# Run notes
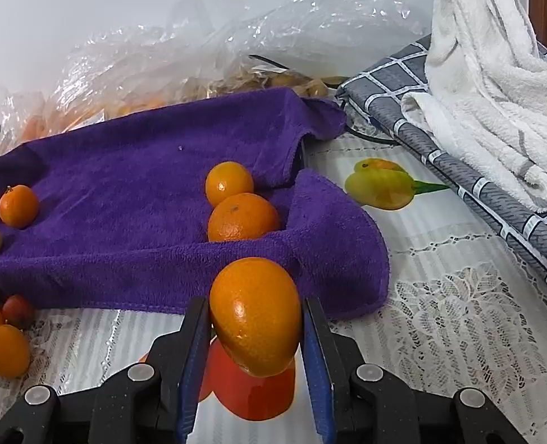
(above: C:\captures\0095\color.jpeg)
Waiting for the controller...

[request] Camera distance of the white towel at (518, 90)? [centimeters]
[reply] 17.0 centimetres
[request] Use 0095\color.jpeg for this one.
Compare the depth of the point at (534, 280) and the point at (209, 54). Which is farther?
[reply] The point at (209, 54)
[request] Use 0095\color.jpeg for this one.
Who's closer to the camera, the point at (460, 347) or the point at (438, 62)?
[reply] The point at (460, 347)
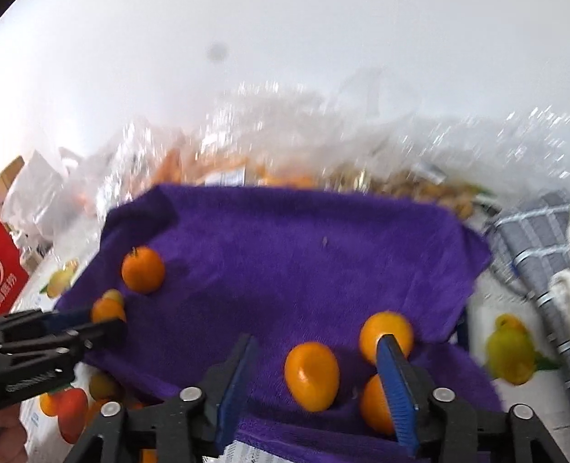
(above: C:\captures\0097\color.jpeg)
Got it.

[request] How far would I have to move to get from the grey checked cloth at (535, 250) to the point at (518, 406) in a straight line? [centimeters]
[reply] 18.8 centimetres
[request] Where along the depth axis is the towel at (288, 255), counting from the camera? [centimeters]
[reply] 24.8 centimetres
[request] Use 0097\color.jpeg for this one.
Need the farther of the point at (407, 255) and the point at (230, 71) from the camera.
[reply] The point at (230, 71)
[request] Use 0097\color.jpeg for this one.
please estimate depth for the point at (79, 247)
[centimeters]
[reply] 32.7 centimetres
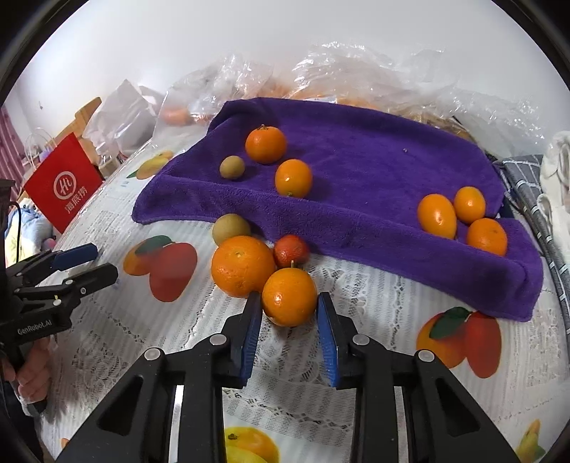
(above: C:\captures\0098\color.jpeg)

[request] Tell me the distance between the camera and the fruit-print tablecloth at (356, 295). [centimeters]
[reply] 13.4 centimetres
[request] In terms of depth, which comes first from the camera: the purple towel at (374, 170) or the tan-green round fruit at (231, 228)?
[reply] The tan-green round fruit
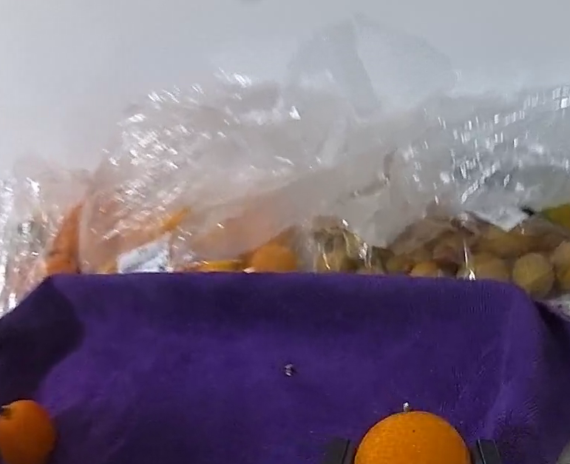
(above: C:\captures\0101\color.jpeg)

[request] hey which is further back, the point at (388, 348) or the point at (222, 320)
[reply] The point at (222, 320)
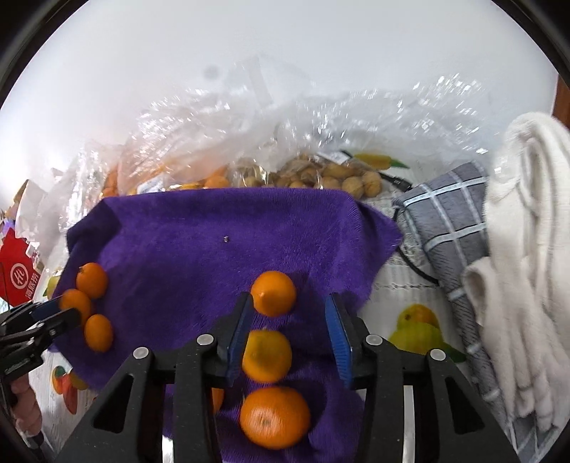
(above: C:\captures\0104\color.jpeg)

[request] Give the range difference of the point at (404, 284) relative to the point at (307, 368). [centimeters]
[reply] 3.6 centimetres
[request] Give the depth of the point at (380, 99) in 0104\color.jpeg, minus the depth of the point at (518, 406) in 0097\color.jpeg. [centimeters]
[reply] 7.5 centimetres
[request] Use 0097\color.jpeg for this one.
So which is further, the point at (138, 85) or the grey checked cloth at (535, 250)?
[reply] The point at (138, 85)
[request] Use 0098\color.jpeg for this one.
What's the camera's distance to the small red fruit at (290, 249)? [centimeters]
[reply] 13.4 centimetres
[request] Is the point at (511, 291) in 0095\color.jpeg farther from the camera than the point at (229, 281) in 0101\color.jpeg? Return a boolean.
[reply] False
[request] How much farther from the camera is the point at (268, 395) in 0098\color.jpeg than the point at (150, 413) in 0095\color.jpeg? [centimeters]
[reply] 3.4 centimetres
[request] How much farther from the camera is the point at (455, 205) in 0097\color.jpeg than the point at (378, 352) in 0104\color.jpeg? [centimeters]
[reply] 18.5 centimetres
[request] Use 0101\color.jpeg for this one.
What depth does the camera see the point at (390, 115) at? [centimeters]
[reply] 22.4 centimetres
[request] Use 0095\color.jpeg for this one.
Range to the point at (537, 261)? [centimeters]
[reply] 15.3 centimetres
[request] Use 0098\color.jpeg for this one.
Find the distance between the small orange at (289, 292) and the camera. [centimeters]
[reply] 10.7 centimetres
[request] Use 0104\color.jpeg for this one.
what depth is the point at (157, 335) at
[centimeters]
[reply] 14.9 centimetres
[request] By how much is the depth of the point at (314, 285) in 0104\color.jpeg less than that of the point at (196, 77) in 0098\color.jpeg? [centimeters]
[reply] 12.4 centimetres
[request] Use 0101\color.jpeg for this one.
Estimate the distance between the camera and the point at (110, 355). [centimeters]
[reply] 27.8 centimetres
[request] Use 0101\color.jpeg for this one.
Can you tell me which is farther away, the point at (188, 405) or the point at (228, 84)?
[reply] The point at (228, 84)
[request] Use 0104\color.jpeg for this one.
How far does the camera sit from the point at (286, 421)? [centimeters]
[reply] 8.6 centimetres
